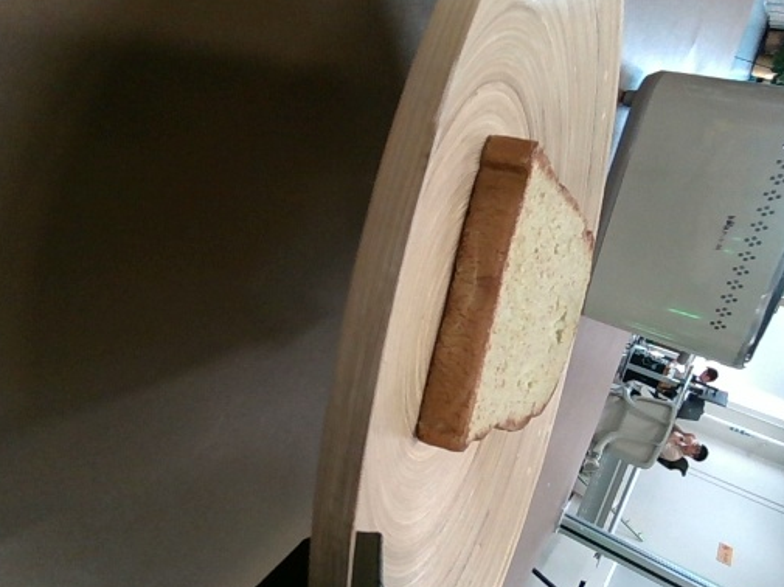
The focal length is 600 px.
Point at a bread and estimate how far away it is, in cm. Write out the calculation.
Pixel: (525, 247)
Edges: (480, 436), (548, 162)
Size in pixels = sqrt((548 - 480)**2 + (436 - 162)**2) = 282 px
Actual size ~ 8.9 cm
Distance from the camera = focal length * actual size / size in pixels = 600 * 8.9 / 282 = 18.9 cm
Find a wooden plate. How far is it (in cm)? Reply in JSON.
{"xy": [517, 58], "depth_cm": 17.6}
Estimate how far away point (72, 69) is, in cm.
13.7
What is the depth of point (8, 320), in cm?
14.5
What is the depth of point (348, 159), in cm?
23.7
